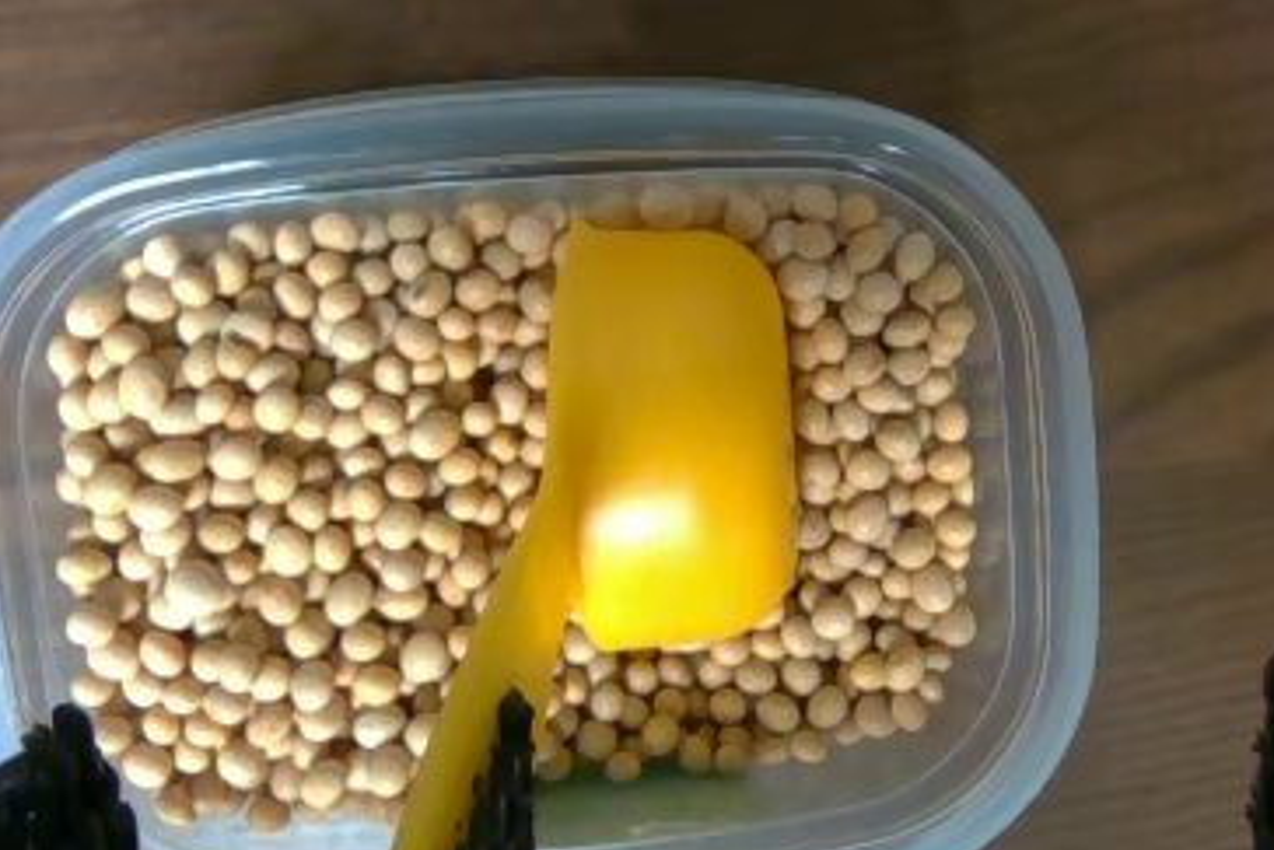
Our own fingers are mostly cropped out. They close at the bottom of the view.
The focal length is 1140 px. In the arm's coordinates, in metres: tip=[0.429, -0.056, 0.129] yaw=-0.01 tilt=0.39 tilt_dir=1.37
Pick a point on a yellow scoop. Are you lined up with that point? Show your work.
Yellow scoop: at (656, 540)
Going straight down, the gripper lands at: (626, 628)
Error right in the picture ~ 0.004 m
Error up in the picture ~ 0.013 m
Picture right, in the arm's axes = (cos(yaw), sin(yaw)) = (cos(-0.01), sin(-0.01)) = (1.000, -0.010)
Picture up, in the arm's axes = (-sin(yaw), cos(yaw)) = (0.010, 1.000)
Move = error right * picture right + error up * picture up = 0.004 * (1.000, -0.010) + 0.013 * (0.010, 1.000) = (0.004, 0.013) m
New position = tip + move = (0.429, -0.056) + (0.004, 0.013) = (0.433, -0.043) m
Distance to move = sqrt(0.004**2 + 0.013**2) = 0.014 m
Lined up (within 0.02 m)? 0.014 < 0.02, so yes
